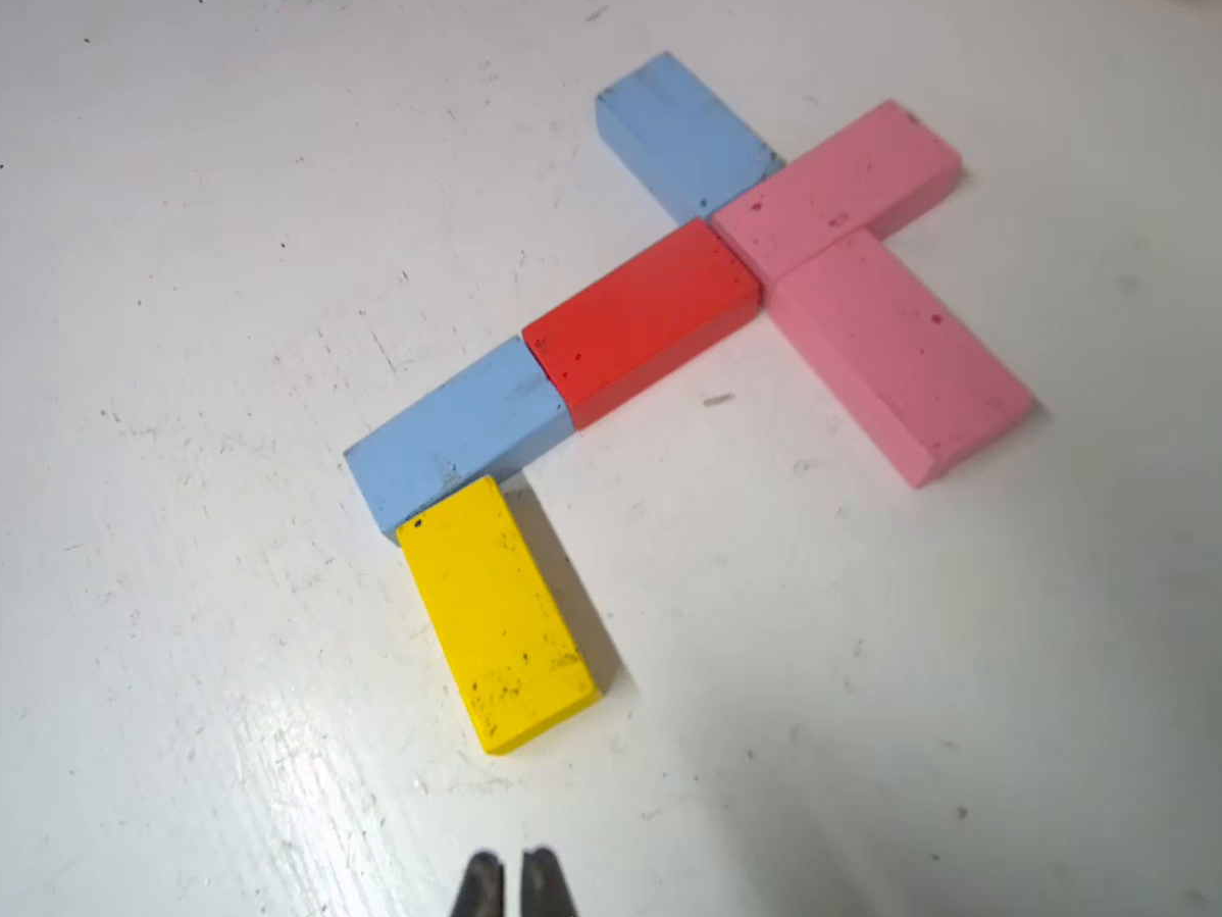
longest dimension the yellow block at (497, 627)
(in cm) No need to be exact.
About 6 cm.
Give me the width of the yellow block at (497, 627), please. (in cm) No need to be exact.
I'd estimate 3 cm.
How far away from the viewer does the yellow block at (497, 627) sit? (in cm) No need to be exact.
17 cm or so.
